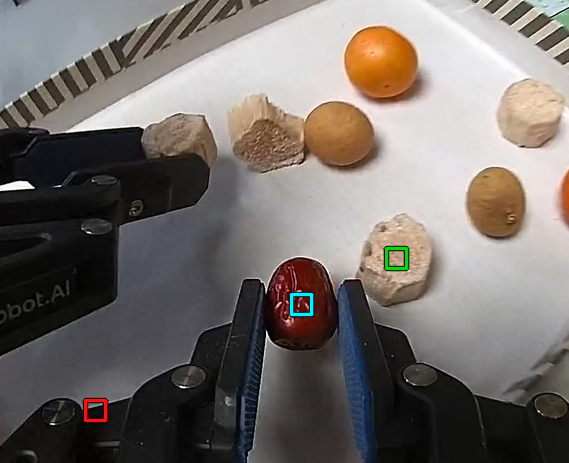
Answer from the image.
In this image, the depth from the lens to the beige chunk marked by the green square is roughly 13.7 cm.
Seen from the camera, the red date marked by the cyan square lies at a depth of 11.8 cm.
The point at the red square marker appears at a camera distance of 7.6 cm.
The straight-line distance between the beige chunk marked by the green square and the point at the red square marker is 10.0 cm.
